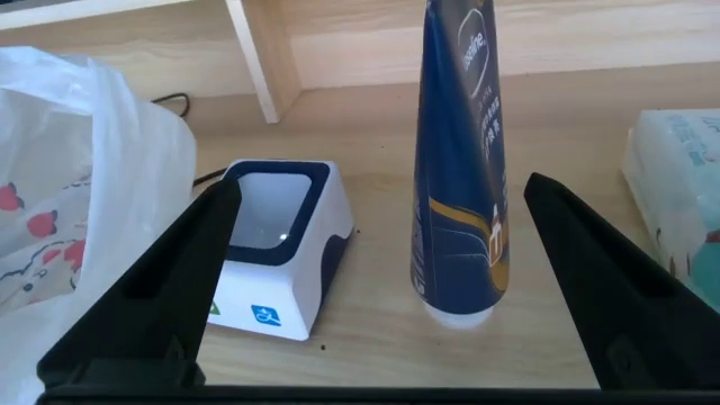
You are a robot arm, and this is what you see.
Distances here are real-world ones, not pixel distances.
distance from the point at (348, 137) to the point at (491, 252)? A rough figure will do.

28 cm

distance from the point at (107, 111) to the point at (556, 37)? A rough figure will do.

46 cm

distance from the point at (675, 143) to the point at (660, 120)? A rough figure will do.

3 cm

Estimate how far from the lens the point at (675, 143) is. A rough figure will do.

24 cm

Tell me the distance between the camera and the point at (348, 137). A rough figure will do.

42 cm

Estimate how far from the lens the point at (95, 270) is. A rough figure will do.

24 cm

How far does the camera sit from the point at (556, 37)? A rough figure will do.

42 cm

